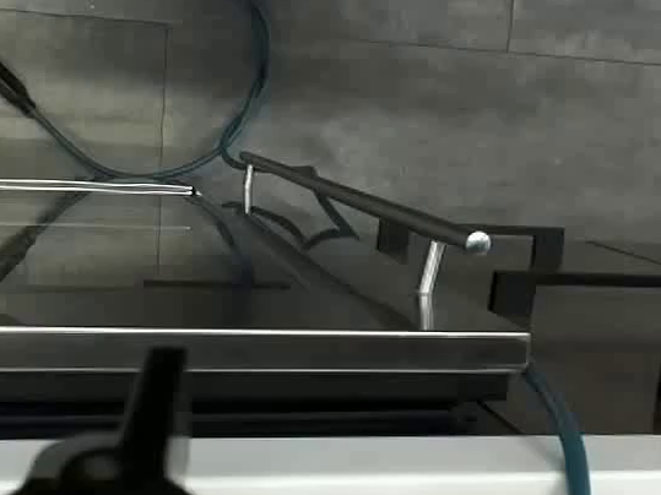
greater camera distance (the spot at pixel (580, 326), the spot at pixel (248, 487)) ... The spot at pixel (580, 326).
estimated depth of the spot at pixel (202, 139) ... 116.2 cm.
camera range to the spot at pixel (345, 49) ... 119.5 cm.
